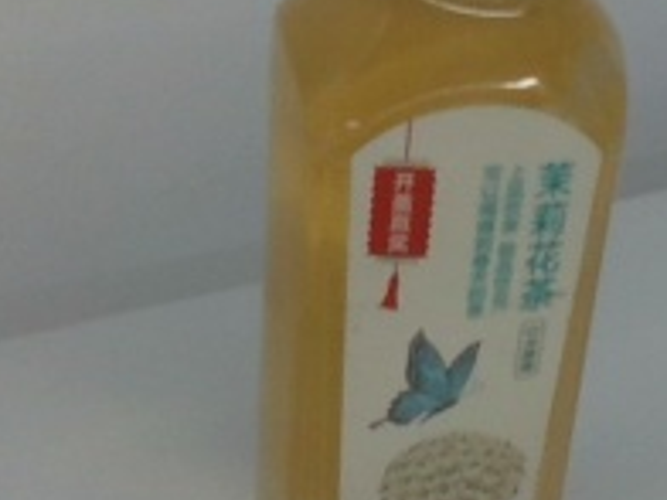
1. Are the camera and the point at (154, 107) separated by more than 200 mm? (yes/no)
Yes.
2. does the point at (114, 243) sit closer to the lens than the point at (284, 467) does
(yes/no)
No.
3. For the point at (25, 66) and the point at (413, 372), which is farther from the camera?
The point at (25, 66).
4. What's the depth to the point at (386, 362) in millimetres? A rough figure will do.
277 mm.
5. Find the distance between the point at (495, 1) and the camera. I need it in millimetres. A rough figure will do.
254 mm.
